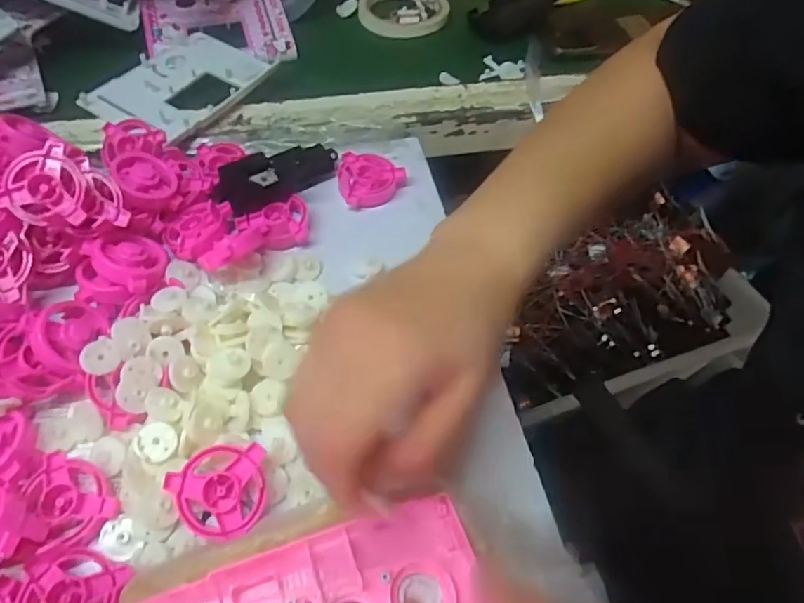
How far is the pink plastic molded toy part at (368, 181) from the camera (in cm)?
45.4
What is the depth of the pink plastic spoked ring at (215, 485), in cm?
30.0
